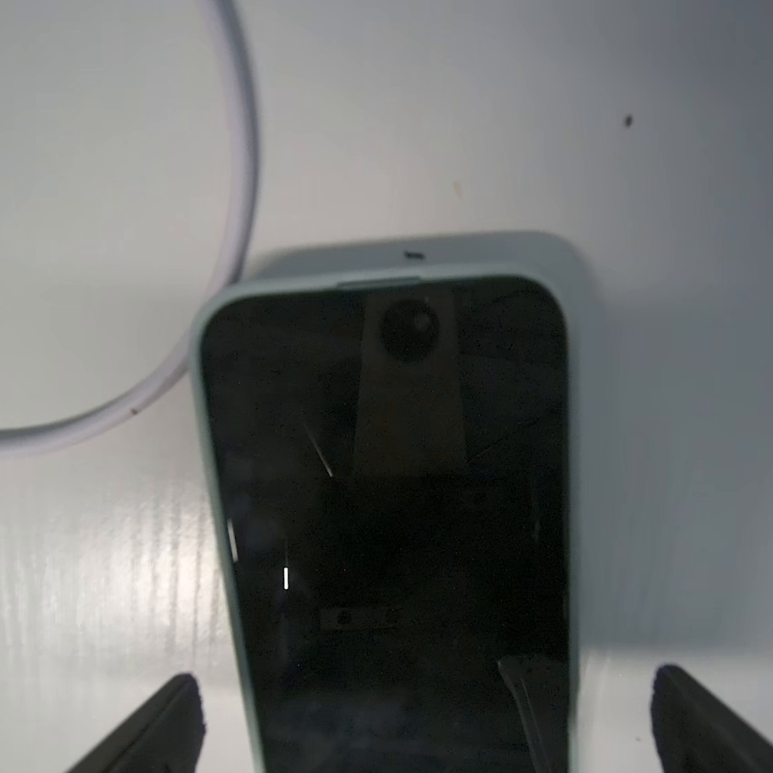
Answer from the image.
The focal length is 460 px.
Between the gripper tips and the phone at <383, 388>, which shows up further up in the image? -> the phone at <383, 388>
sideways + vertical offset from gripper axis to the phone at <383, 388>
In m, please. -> left by 0.006; up by 0.053
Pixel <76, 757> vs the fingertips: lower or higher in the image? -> lower
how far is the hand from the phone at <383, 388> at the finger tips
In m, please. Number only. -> 0.057
